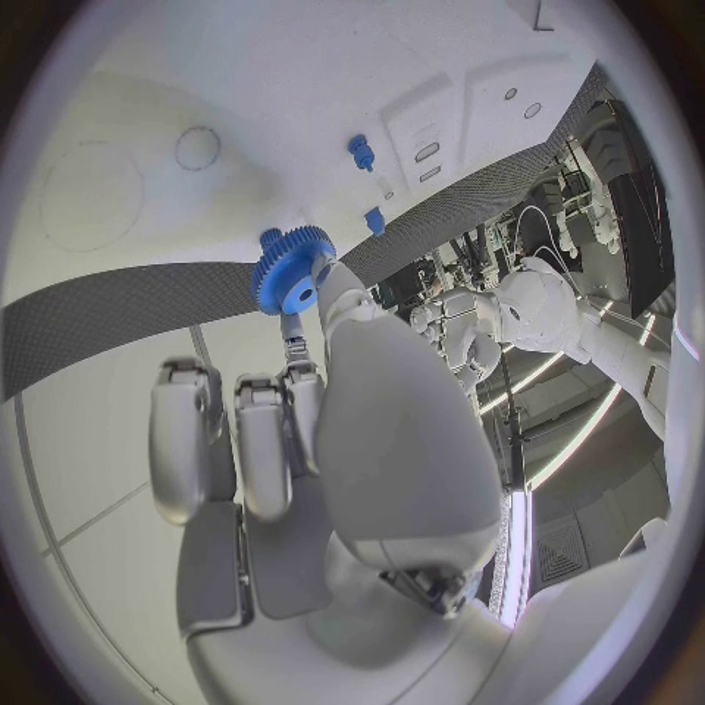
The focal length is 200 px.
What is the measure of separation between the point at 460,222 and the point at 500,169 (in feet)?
0.70

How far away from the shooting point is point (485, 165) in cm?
18.0

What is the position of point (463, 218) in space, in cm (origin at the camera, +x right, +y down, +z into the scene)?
(27.4, -25.4, 38.4)

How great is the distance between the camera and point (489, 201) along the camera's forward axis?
329 mm

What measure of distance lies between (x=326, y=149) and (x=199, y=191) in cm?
8.6

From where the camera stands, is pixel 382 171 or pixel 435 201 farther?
pixel 435 201

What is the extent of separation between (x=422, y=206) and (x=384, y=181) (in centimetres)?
13.3

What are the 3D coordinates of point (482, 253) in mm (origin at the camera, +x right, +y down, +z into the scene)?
(503, -296, 608)

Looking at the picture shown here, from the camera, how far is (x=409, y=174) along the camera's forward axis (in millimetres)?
164

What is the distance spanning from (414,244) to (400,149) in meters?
0.35

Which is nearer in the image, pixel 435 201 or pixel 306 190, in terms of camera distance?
pixel 306 190

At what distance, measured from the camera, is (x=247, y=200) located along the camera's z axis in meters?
0.12

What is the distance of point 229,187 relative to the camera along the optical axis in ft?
0.32

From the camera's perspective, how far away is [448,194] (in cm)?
25.1

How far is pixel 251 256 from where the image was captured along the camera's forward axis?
0.618 ft

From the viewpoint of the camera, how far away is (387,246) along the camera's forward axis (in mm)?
375

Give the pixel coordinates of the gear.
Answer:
[293,270]

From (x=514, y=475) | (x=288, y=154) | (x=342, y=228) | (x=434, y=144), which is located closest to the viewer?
(x=288, y=154)
